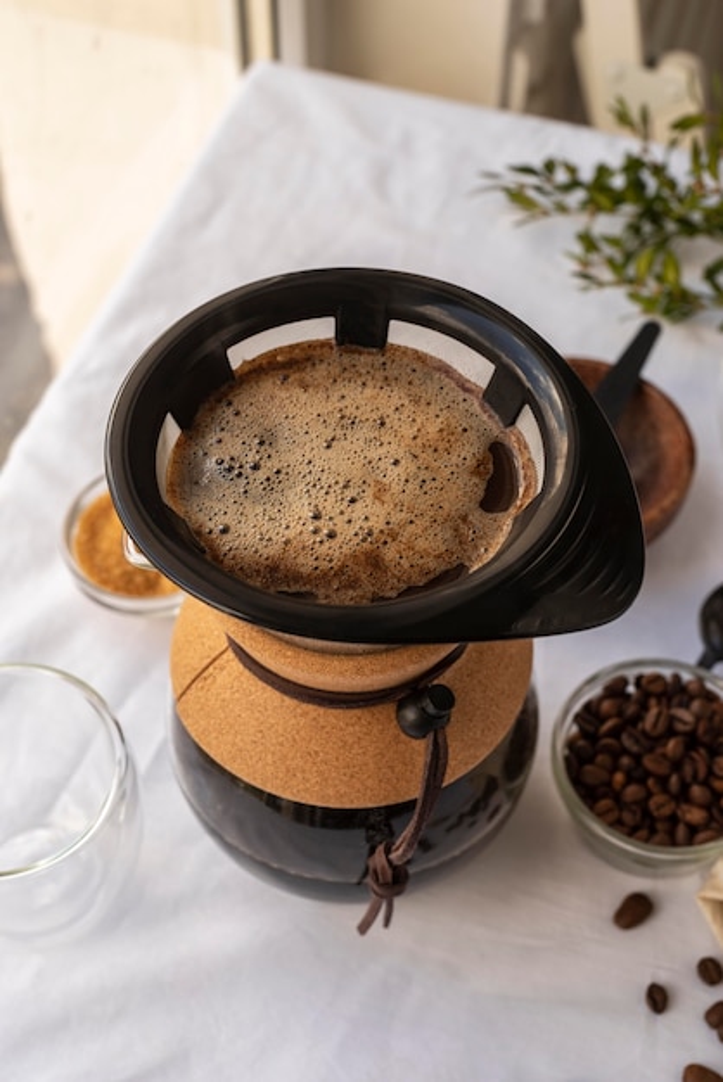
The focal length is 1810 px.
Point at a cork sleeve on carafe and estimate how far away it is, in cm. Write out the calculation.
Pixel: (331, 733)
Edges: (175, 699), (511, 723)
Span in pixels = √((511 − 175)² + (723 − 699)²) = 337 px
True span ≈ 9.3 cm
Distance = focal length × true span ÷ span in pixels = 1810 × 9.3 ÷ 337 = 49.9 cm
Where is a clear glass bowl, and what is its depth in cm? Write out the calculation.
Pixel: (95, 586)
Edges: (70, 507), (147, 614)
Span in pixels = √((147 − 70)² + (614 − 507)²) = 132 px
True span ≈ 4.6 cm
Distance = focal length × true span ÷ span in pixels = 1810 × 4.6 ÷ 132 = 63.1 cm
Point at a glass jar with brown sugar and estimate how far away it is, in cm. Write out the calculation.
Pixel: (111, 559)
Edges: (73, 502), (151, 614)
Span in pixels = √((151 − 73)² + (614 − 502)²) = 136 px
True span ≈ 4.8 cm
Distance = focal length × true span ÷ span in pixels = 1810 × 4.8 ÷ 136 = 63.9 cm
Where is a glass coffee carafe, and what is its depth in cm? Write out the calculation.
Pixel: (409, 664)
Edges: (362, 929), (409, 275)
Span in pixels = √((409 − 362)² + (929 − 275)²) = 656 px
True span ≈ 17.5 cm
Distance = focal length × true span ÷ span in pixels = 1810 × 17.5 ÷ 656 = 48.3 cm
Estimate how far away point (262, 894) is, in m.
0.573
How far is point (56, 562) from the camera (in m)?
0.650
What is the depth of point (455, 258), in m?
0.768
